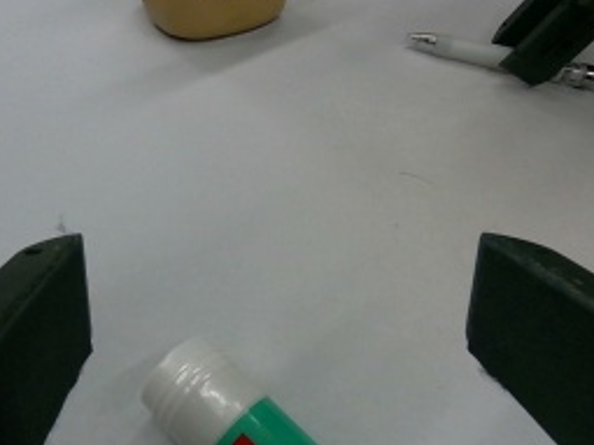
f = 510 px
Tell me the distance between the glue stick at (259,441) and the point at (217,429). Approx. 0.4 in
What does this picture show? Dark gripper fingers frame a pale tabletop with a green tube with a white cap, a pen beside a black object, and part of a tan object at the top.
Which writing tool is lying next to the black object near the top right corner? Pen
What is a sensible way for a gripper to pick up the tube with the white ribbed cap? Gently, across its sides
